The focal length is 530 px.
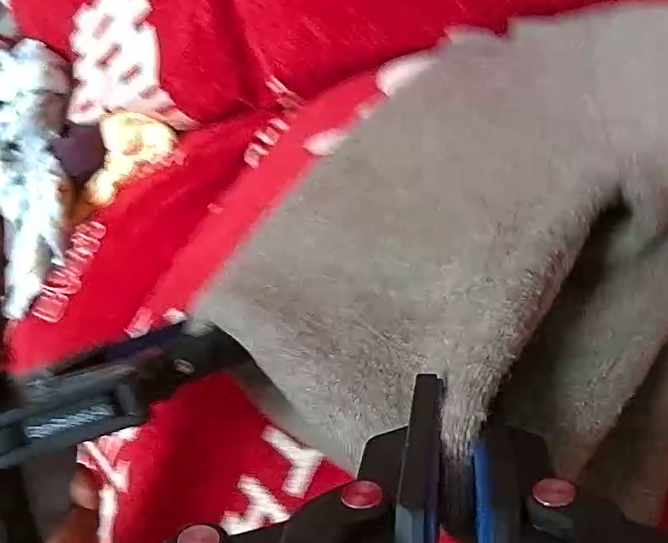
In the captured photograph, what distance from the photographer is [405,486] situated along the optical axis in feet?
0.264

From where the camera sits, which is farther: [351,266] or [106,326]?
[106,326]

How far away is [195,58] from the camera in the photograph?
1.962 ft

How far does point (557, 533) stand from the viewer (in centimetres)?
6.7

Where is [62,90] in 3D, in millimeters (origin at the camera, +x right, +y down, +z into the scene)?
(-551, -338, 894)

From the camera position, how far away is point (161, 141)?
0.804 m

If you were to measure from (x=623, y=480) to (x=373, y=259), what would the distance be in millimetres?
111

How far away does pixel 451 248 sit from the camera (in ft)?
0.549

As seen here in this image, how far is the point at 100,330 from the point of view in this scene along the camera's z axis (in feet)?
1.868

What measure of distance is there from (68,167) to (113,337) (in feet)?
1.482

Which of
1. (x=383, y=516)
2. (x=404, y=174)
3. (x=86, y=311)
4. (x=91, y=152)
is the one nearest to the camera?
(x=383, y=516)

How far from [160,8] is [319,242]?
0.555 meters

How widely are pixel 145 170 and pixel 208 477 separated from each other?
639mm

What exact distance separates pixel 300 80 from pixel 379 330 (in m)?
0.463

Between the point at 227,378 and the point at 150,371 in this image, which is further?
the point at 227,378

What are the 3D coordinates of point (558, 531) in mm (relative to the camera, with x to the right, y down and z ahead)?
(32, 40, 67)

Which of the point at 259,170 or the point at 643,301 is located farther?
the point at 259,170

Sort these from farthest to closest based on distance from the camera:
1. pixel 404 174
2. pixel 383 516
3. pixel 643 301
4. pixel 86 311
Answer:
pixel 86 311, pixel 404 174, pixel 643 301, pixel 383 516

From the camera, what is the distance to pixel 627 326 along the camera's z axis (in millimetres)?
136

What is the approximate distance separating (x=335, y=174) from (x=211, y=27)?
401 mm

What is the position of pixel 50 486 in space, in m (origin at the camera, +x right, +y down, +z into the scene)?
(-0.134, 0.095, 0.201)

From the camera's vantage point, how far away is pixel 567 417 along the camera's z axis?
12.3 cm

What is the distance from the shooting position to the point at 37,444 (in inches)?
6.83
